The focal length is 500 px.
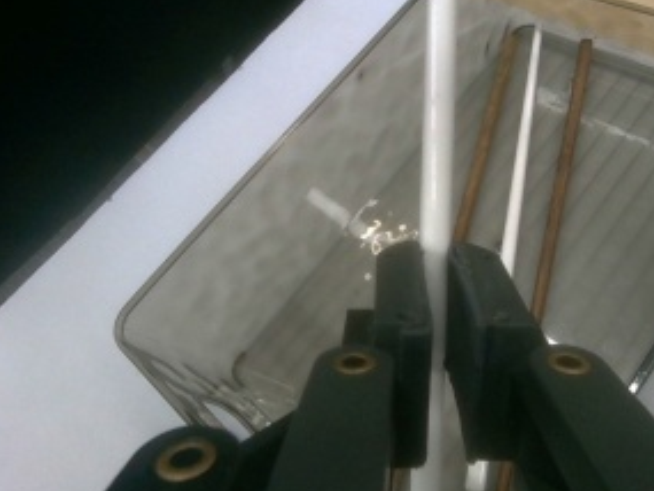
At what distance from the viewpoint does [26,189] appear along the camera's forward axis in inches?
44.53

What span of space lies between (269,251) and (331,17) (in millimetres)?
200

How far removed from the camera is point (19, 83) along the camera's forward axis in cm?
101.8

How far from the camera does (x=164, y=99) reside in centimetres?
126.8

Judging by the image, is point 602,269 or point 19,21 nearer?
point 602,269

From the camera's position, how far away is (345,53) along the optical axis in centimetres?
32.9

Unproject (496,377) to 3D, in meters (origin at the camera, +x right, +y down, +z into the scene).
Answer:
(0.026, 0.020, 0.072)

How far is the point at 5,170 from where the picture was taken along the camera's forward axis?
1082mm

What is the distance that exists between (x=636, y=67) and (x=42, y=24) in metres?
1.064

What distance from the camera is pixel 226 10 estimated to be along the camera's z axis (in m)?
1.284

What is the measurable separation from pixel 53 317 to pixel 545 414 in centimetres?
31.9

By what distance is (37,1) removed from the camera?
972 mm

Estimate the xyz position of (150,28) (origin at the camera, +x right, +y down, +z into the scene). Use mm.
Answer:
(-385, -479, 1156)

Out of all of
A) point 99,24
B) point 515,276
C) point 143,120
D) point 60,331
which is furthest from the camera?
point 143,120

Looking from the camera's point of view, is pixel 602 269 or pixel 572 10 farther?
pixel 572 10

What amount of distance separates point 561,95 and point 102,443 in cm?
29.7

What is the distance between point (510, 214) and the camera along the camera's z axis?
22.5 centimetres
